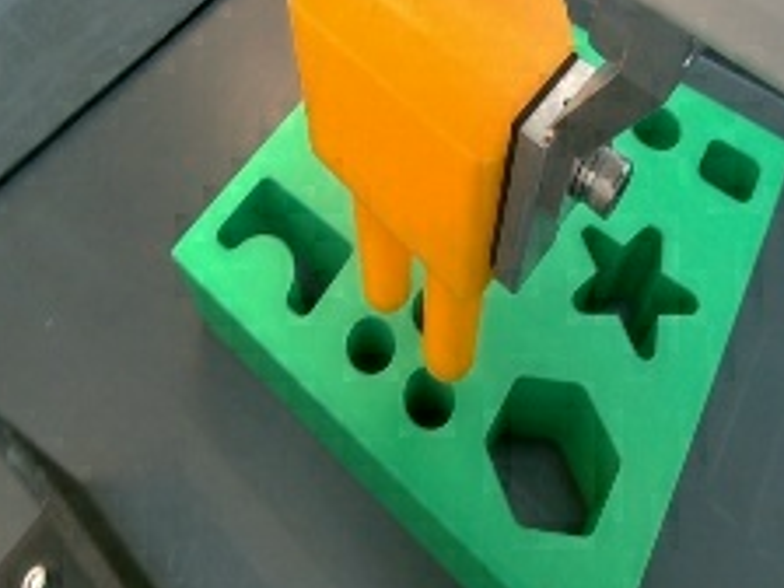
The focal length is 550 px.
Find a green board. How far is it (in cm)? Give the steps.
Location: (544, 481)
Edge pixels: (360, 482), (729, 114)
Size in pixels = √((729 - 360)² + (482 - 114)²) = 521 px
Physical size ≈ 24.2 cm
Distance = focal length × physical size / size in pixels = 550 × 24.2 / 521 = 25.5 cm
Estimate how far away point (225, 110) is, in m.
0.377
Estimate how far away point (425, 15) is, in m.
0.125
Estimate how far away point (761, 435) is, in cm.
26.7
